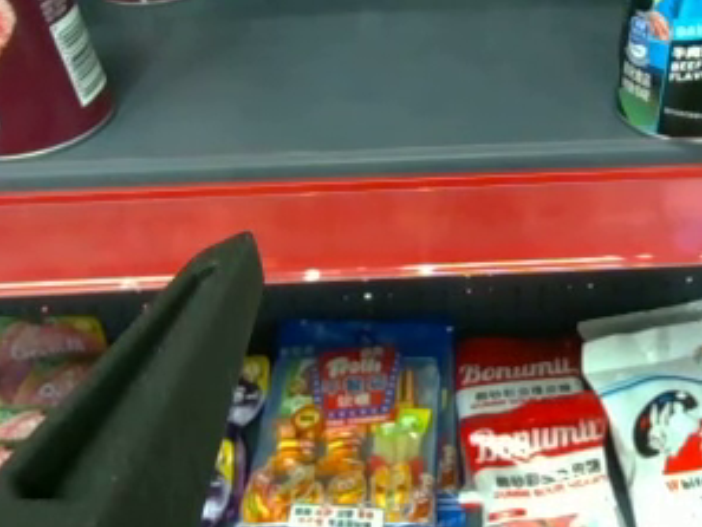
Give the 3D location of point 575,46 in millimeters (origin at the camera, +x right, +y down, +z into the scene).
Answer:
(108, -105, 366)

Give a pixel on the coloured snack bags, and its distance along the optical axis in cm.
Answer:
[533,478], 60.3 cm

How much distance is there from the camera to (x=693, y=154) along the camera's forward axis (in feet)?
0.935

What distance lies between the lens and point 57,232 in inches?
12.90

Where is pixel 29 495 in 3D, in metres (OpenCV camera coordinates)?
(-0.031, 0.023, 0.085)

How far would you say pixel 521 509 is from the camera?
0.593 meters

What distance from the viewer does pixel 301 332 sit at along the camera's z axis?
0.749 m

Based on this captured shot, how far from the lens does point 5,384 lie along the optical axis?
31.49 inches

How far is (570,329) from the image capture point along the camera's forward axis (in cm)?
74.7

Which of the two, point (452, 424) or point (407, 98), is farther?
point (452, 424)

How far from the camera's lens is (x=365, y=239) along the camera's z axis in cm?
30.5

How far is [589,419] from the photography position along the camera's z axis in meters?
0.626

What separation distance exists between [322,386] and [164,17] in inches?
14.19

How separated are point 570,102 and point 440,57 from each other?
0.242 feet

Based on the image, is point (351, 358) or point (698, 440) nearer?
point (698, 440)

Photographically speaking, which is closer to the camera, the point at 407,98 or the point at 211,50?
the point at 407,98

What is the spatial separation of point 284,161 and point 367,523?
0.377 metres

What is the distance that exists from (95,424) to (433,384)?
61.7 centimetres
